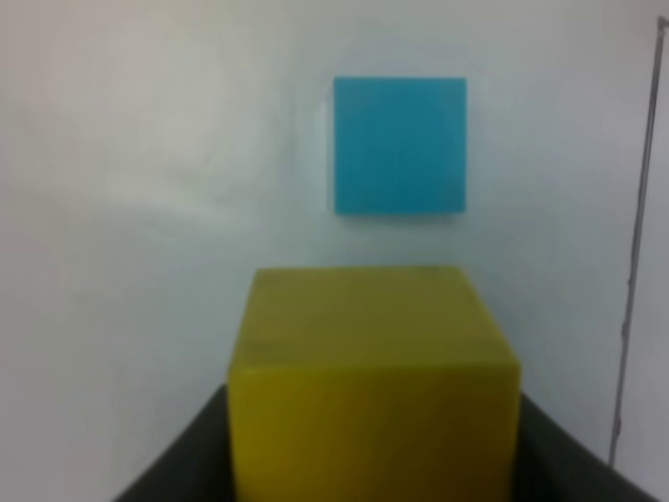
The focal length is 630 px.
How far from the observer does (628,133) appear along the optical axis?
243 millimetres

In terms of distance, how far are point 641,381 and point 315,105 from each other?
16.9cm

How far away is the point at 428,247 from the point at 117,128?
0.118 metres

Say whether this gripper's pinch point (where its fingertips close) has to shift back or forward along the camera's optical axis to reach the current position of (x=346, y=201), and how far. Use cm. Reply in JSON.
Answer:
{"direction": "forward", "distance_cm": 9.0}

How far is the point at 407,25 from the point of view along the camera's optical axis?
0.742ft

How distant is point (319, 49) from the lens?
22.3 cm

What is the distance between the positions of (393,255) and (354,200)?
3.6 centimetres

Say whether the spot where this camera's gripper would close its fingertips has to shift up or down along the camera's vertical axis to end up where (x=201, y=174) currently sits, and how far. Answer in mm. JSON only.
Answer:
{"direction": "up", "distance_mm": 57}

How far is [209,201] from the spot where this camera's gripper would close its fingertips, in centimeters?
12.7

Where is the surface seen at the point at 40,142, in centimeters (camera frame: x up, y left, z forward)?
(3.7, 10.1, 21.9)

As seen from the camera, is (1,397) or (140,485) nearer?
(140,485)

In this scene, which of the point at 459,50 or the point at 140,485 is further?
the point at 459,50

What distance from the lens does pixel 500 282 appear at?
0.245 metres

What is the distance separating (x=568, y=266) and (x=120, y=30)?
183 mm

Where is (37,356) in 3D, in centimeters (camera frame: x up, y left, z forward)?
(-3.7, 10.7, 22.9)

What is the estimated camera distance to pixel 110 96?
21.8 cm

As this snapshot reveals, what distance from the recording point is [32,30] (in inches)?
8.38

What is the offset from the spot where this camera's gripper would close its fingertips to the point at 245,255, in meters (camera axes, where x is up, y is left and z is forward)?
(0.028, 0.036, 0.111)

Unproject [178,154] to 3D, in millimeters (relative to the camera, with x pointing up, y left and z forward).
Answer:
(34, 56, 224)

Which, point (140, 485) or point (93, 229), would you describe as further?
point (93, 229)

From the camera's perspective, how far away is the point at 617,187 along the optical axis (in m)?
0.246

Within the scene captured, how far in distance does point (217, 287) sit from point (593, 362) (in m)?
0.149

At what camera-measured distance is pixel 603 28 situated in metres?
0.236

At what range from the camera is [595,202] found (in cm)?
24.6

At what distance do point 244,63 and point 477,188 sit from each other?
0.097 metres
